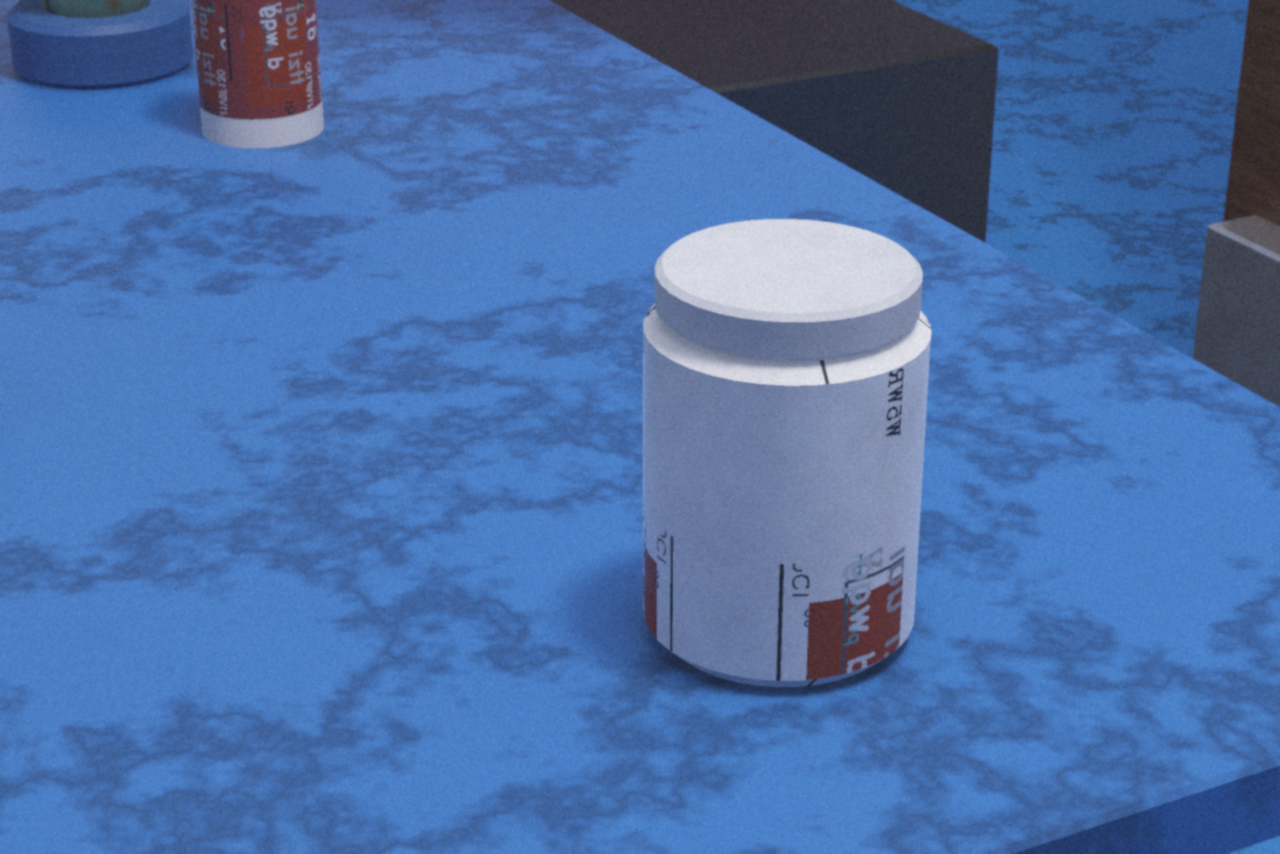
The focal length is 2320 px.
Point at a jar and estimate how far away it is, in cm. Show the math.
Position in the image: (783, 450)
Endpoints: (787, 219), (787, 686)
Size in the image = 686 - 219 = 467 px
True size ≈ 14.3 cm
Depth = focal length × true size / size in the image = 2320 × 14.3 / 467 = 71.0 cm
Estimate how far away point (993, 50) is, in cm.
208.4
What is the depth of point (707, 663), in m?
0.70
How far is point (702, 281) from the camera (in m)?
0.68
